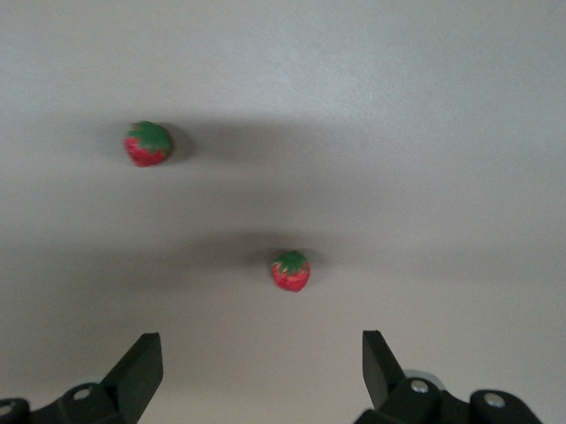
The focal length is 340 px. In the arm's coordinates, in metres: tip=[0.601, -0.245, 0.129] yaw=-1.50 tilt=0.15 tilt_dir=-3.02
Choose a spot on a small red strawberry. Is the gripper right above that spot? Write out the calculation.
Small red strawberry: pixel (289, 268)
Where the gripper would land: (269, 241)
Error right in the image ≈ 0.017 m
Error up in the image ≈ -0.019 m
Image right, in the arm's axes = (cos(yaw), sin(yaw)) = (cos(-1.50), sin(-1.50)) = (0.071, -0.997)
Image up, in the arm's axes = (-sin(yaw), cos(yaw)) = (0.997, 0.071)
Move = error right * image right + error up * image up = 0.017 * (0.071, -0.997) + (-0.019) * (0.997, 0.071) = (-0.018, -0.018) m
Target = tip + move = (0.601, -0.245) + (-0.018, -0.018) = (0.583, -0.263) m
Distance to move = sqrt((-0.018)^2 + (-0.018)^2) = 0.025 m
Lined up (within 0.02 m)? 0.025 >= 0.02, so no
